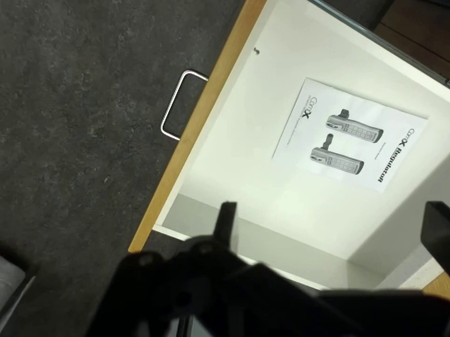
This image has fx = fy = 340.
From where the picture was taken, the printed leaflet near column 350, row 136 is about 52.2 centimeters away.
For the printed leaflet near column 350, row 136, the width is 19.6 centimeters.
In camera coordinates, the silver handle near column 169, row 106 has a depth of 125.1 centimeters.
